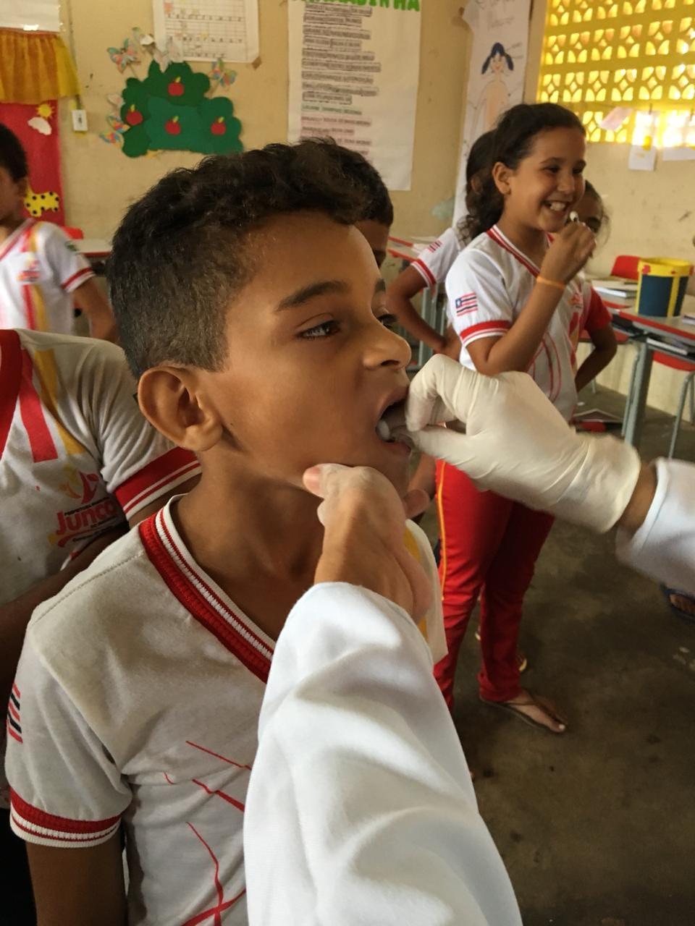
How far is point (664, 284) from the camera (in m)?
2.76
